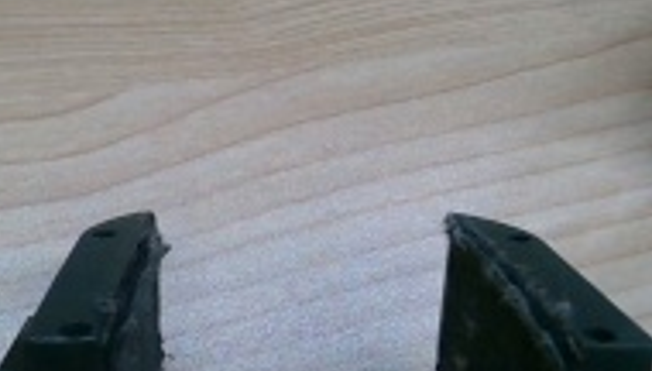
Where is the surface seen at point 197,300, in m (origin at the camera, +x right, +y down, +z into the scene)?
(-0.021, 0.018, 0.116)

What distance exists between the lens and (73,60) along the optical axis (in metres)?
0.141

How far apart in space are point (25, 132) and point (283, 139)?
0.047 metres

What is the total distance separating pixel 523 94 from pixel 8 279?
0.109m

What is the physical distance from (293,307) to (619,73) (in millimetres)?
97

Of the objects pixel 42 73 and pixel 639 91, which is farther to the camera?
pixel 639 91

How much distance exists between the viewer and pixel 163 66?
145 mm

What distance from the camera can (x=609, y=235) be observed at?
0.144 m

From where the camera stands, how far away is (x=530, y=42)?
0.173 meters

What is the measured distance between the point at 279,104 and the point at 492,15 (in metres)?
0.060

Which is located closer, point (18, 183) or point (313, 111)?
point (18, 183)

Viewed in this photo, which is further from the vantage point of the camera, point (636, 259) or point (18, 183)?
point (636, 259)

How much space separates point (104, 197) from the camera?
124 mm

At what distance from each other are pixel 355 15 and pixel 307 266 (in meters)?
0.065

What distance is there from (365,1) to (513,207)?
0.190 ft

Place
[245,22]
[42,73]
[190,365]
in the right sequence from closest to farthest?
[190,365]
[42,73]
[245,22]

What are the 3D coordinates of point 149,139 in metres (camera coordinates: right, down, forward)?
(-0.032, -0.008, 0.133)

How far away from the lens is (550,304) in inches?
3.10

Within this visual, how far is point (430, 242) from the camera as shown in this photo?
0.134m

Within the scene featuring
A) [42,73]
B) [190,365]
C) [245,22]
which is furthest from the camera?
[245,22]

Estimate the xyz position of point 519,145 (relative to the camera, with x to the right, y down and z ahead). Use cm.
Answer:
(3.7, -0.7, 15.3)

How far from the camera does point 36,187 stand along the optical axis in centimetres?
12.2

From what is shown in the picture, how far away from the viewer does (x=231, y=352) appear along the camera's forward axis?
0.369 feet
